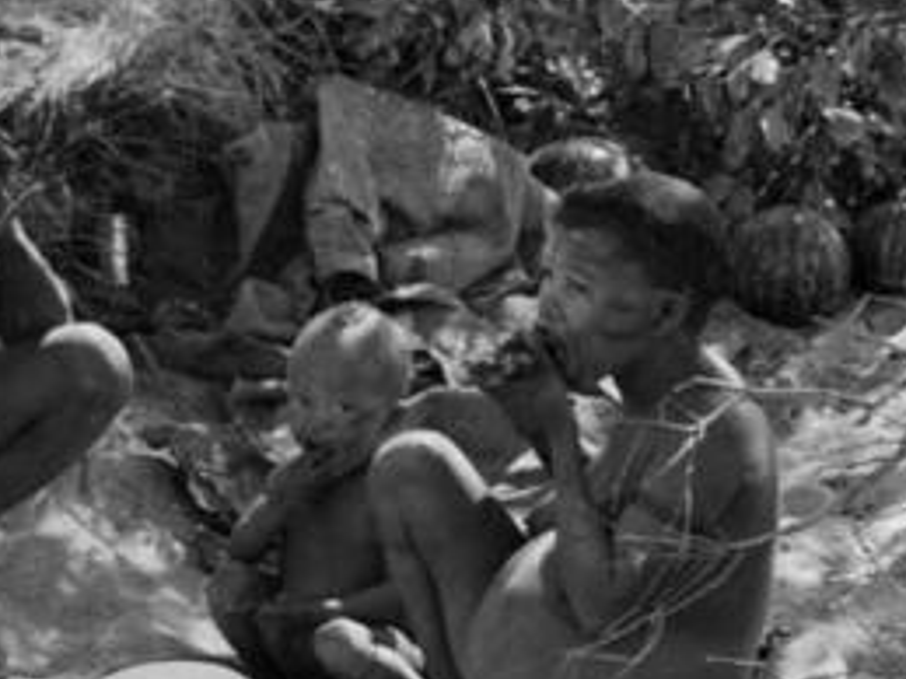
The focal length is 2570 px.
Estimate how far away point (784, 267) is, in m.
6.42
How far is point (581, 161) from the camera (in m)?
6.48
